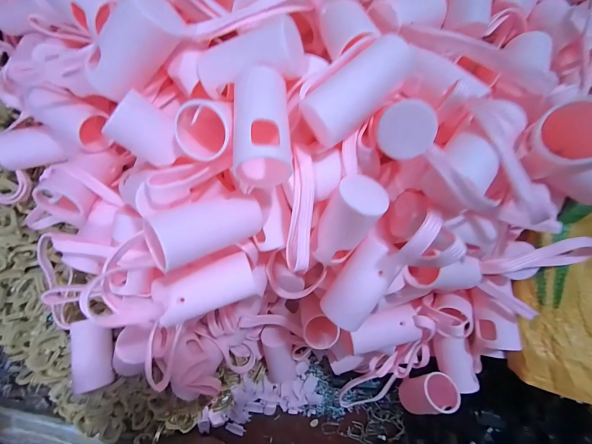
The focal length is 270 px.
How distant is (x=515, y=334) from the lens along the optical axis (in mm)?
225

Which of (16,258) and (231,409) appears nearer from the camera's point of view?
(16,258)

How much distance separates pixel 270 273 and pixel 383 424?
282 millimetres

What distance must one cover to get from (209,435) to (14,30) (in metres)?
0.470

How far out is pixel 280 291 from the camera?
8.65 inches

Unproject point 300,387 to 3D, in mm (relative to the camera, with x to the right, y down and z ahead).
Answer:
(5, 200, 323)

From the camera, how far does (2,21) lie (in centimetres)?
22.7

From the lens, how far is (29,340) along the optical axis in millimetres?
271

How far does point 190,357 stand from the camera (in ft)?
0.743

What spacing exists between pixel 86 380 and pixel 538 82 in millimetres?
395

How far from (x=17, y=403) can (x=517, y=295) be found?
0.574 meters

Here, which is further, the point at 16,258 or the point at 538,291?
the point at 16,258

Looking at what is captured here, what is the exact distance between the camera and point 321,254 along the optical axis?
18.5 cm

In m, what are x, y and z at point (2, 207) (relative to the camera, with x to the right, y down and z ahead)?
(-0.270, -0.014, 0.245)

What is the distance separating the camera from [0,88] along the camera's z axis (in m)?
0.200

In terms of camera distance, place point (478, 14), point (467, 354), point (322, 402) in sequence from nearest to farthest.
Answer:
point (478, 14), point (467, 354), point (322, 402)

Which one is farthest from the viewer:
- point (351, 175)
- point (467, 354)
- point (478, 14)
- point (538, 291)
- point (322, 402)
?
point (322, 402)

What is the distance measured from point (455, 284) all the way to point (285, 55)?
216mm

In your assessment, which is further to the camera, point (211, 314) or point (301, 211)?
point (211, 314)

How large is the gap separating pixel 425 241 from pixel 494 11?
22.1 centimetres

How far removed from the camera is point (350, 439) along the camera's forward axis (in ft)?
1.125

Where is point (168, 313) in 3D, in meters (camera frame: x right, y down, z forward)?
(-0.076, 0.054, 0.158)

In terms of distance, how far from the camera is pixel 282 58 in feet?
0.515
